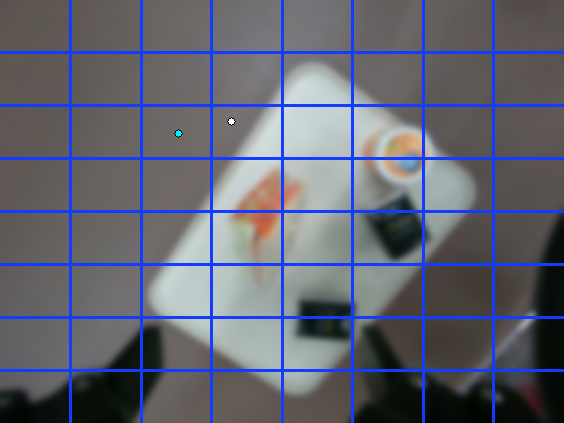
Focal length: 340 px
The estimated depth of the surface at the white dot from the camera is 0.405 m.
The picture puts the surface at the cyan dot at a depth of 0.410 m.
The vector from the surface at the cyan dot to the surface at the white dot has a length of 0.067 m.
